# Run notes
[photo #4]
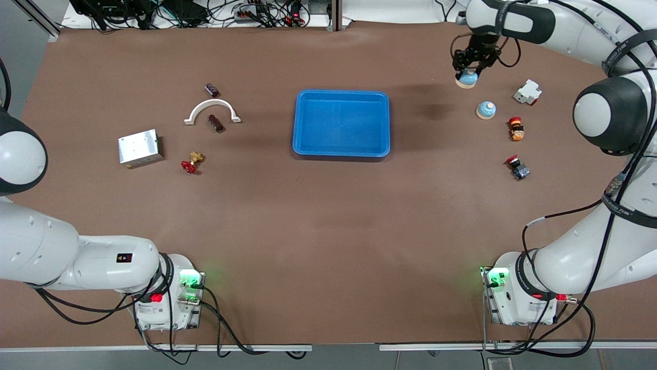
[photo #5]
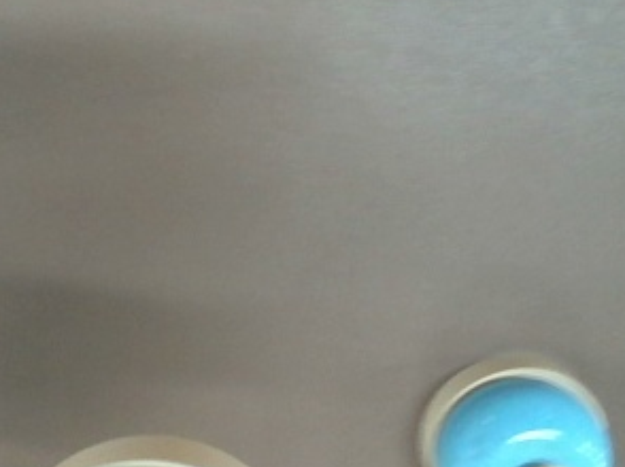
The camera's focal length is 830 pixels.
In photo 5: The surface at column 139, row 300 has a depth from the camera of 29 centimeters.
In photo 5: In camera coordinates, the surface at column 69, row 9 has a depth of 27 centimeters.
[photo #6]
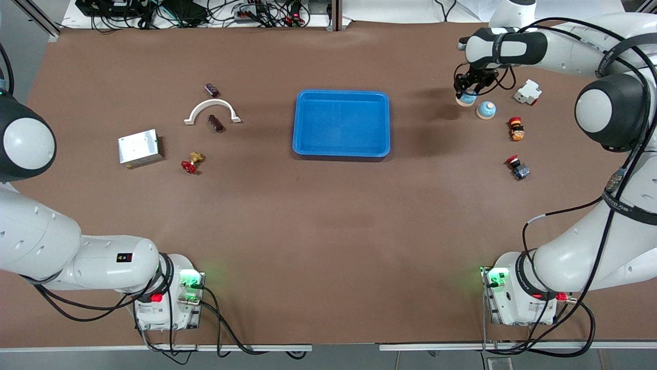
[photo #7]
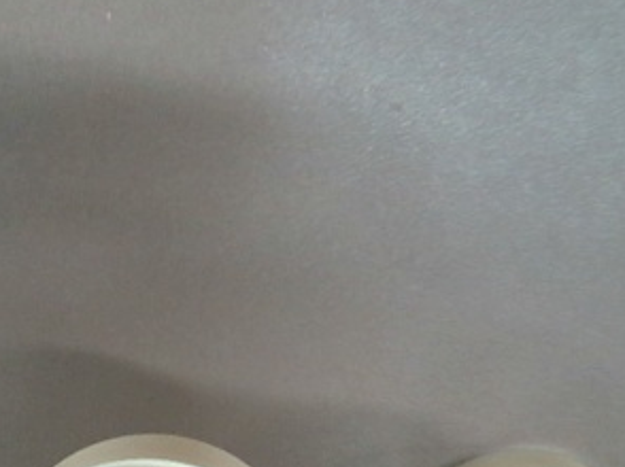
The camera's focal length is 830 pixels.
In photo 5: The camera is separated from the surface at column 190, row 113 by 28 centimeters.
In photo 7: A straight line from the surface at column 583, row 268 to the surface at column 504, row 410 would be 4 centimeters long.
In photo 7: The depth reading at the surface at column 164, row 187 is 21 centimeters.
